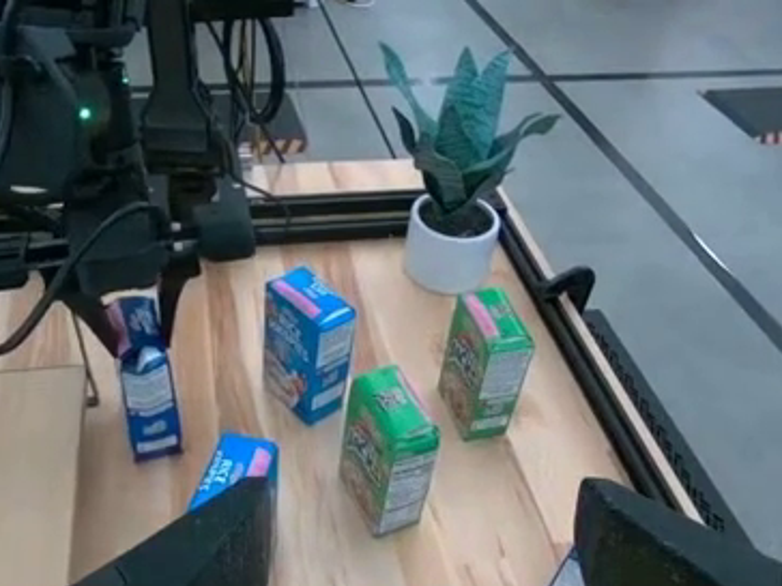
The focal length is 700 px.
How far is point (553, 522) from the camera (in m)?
0.599
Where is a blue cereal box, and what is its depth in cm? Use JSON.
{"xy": [308, 318], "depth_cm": 57.2}
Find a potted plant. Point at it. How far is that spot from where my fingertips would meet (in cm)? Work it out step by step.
Where the fingertips would meet: pixel (431, 510), depth ≈ 10.9 cm
Potted plant: pixel (456, 147), depth ≈ 71.0 cm
Forward = object depth - fingertip depth = 71.0 - 10.9 = 60.1 cm
Right of the fingertips ≈ 8.4 cm
Down from the fingertips ≈ -26.9 cm
Total distance = √(forward² + right² + down²) = √(60.1² + 8.4² + (-26.9)²) = 66.4 cm
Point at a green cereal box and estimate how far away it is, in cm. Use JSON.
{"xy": [389, 447], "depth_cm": 49.6}
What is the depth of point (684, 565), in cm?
7.6
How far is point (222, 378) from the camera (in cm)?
68.5
